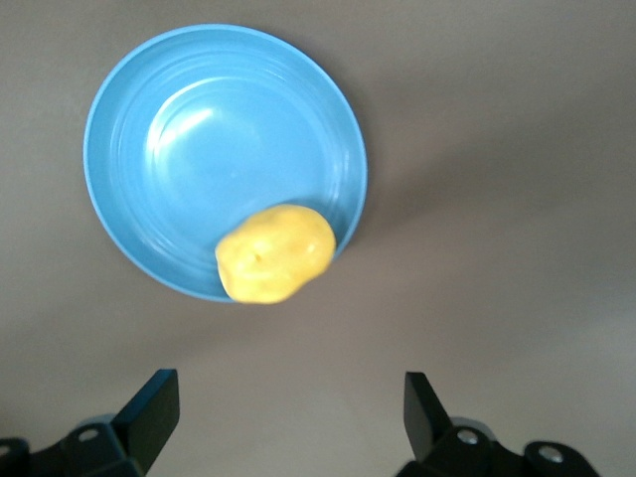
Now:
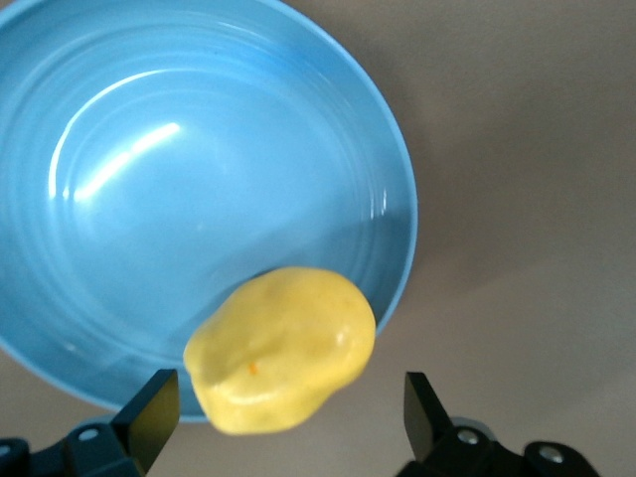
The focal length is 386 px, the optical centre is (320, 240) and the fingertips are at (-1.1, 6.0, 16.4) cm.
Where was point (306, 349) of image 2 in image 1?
[290, 248]
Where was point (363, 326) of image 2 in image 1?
[326, 239]
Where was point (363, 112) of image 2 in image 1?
[339, 114]
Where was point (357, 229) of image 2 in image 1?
[331, 187]
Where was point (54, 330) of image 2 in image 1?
[139, 232]
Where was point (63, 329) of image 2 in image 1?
[144, 232]
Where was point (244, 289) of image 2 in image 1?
[256, 214]
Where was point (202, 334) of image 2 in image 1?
[228, 237]
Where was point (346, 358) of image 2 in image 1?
[314, 256]
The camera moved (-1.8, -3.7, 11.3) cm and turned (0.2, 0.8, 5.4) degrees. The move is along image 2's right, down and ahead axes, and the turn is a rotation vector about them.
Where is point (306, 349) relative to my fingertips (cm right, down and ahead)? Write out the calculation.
Match in image 1: (290, 248)
Lens distortion: small
Corrected for the turn = (290, 248) rotated by (-0.2, -0.8, -5.4) degrees = (286, 252)
Shift in y = 252 - 349 = -97 px
Pixels from centre = 252 - 240 = 12 px
Depth = (focal length · move down - pixels from centre · move ahead) / shift = (386 · (-3.7) - 12 · 11.3) / (-97) = (-1428.2 - 135.6) / (-97) = -1563.8 / (-97) = 16.1 cm
Right of the camera = (x - centre x) · depth / focal length = (306 - 320) · 16.1 / 386 = -0.6 cm
Down from the camera = (y - centre y) · depth / focal length = (349 - 240) · 16.1 / 386 = 4.5 cm
From the fingertips = (right, down, depth) - fingertips = (-0.6, 4.5, 16.1) - (-1.1, 6.0, 16.4) = (0.5, -1.5, -0.3) cm
Between the fingers? maybe
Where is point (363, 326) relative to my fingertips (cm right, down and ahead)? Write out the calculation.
Match in image 1: (326, 239)
Lens distortion: small
Corrected for the turn = (326, 239) rotated by (-0.2, -0.8, -5.4) degrees = (321, 240)
Shift in y = 240 - 326 = -86 px
Pixels from centre = 240 - 240 = 0 px
Depth = (focal length · move down - pixels from centre · move ahead) / shift = (386 · (-3.7) - 0 · 11.3) / (-86) = (-1428.2 - 0) / (-86) = -1428.2 / (-86) = 16.6 cm
Right of the camera = (x - centre x) · depth / focal length = (363 - 320) · 16.6 / 386 = 1.8 cm
Down from the camera = (y - centre y) · depth / focal length = (326 - 240) · 16.6 / 386 = 3.7 cm
From the fingertips = (right, down, depth) - fingertips = (1.8, 3.7, 16.6) - (-1.1, 6.0, 16.4) = (2.9, -2.3, 0.2) cm
Between the fingers? no
